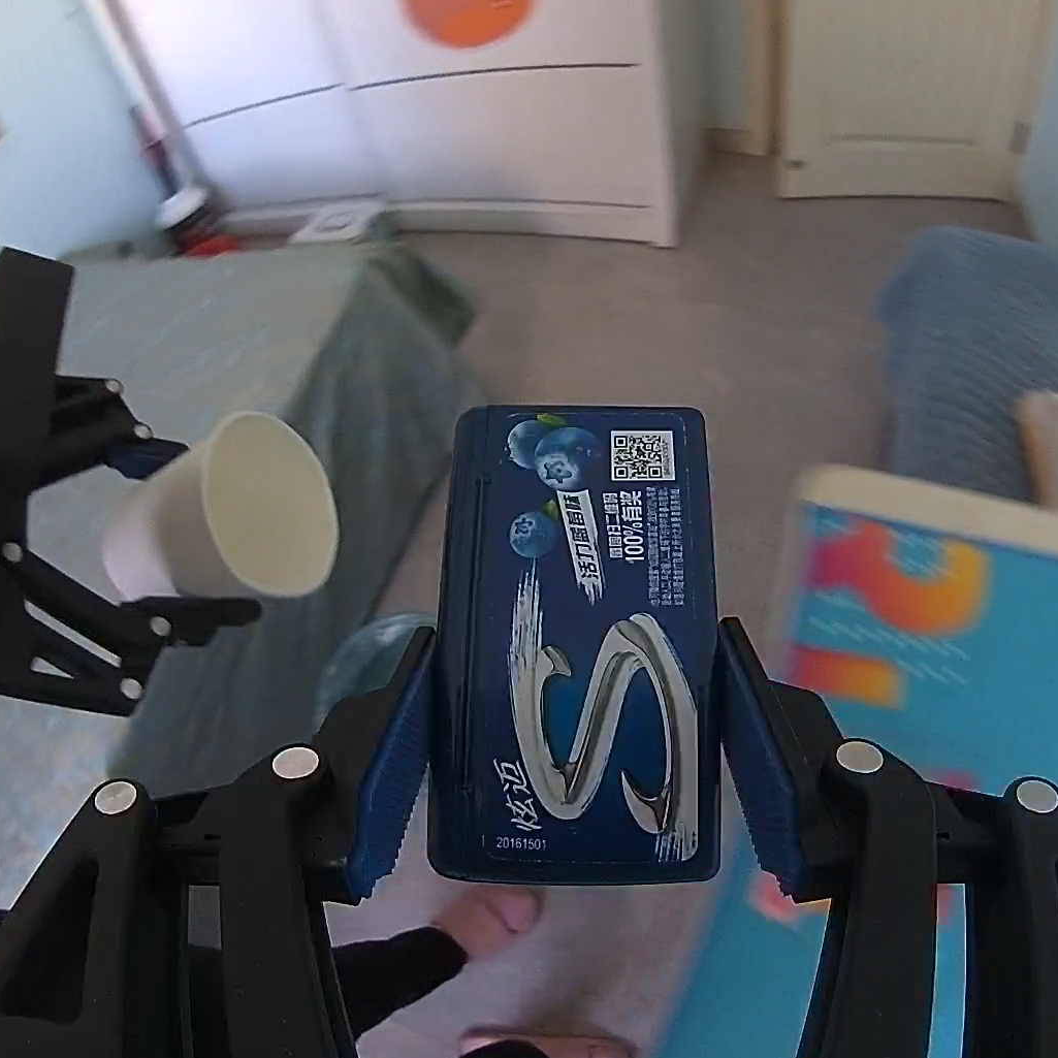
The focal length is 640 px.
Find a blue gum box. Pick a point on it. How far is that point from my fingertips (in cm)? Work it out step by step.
Where the fingertips would meet: at (581, 658), depth ≈ 12.9 cm
Blue gum box: at (576, 730), depth ≈ 10.0 cm
Ahead = object depth - fingertip depth = 10.0 - 12.9 = -2.9 cm
Right of the fingertips ≈ -0.1 cm
Down from the fingertips ≈ 0.4 cm
Distance = √(ahead² + right² + down²) = √((-2.9)² + (-0.1)² + 0.4²) = 2.9 cm
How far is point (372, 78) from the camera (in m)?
1.355
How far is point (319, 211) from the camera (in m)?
1.767
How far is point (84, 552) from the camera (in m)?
0.697
